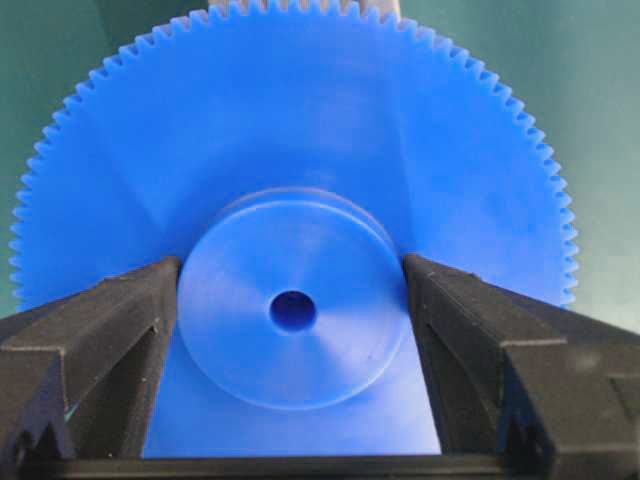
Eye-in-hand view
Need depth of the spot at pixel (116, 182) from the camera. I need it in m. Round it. 0.16
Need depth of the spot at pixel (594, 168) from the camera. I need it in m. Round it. 0.25
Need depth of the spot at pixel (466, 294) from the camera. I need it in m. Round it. 0.12
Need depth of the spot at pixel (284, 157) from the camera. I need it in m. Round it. 0.16
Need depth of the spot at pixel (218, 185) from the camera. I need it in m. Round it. 0.16
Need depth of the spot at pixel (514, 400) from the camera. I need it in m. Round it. 0.09
